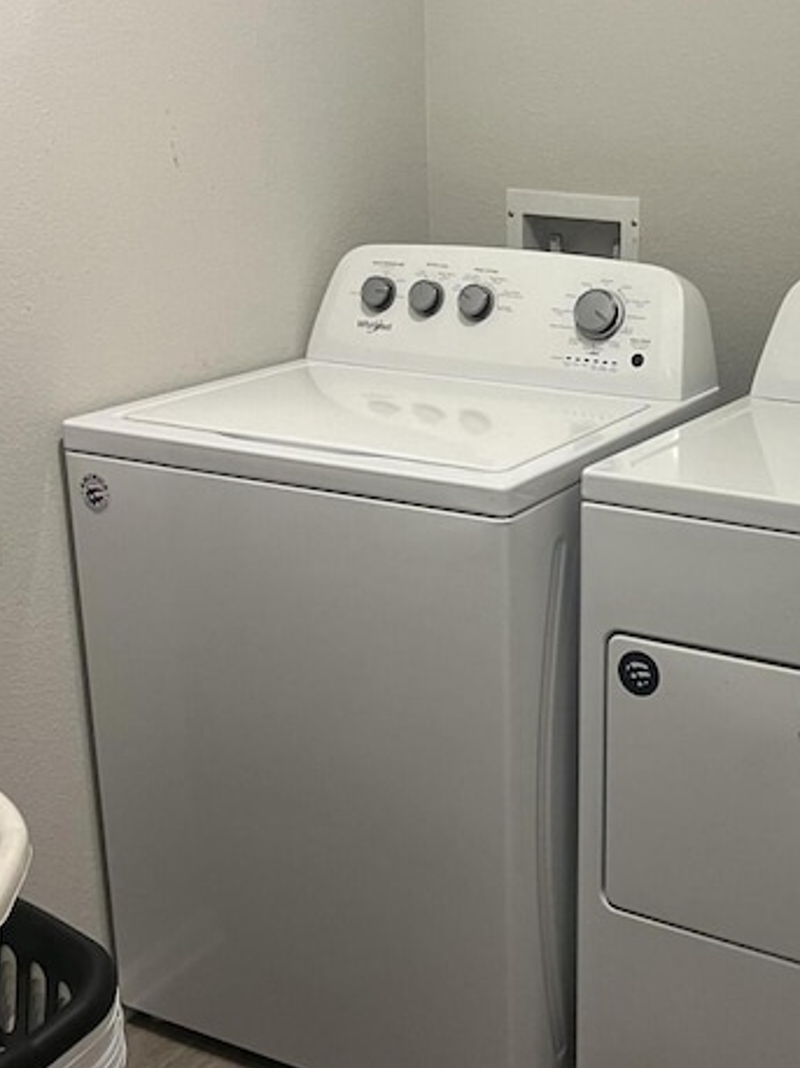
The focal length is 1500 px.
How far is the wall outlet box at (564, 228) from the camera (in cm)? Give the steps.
Endpoints: (505, 219), (639, 229)
True size ≈ 20.1 cm
Apparent size = √((639 − 505)² + (229 − 219)²) = 134 px
Depth = focal length × true size ÷ apparent size = 1500 × 20.1 ÷ 134 = 225.0 cm
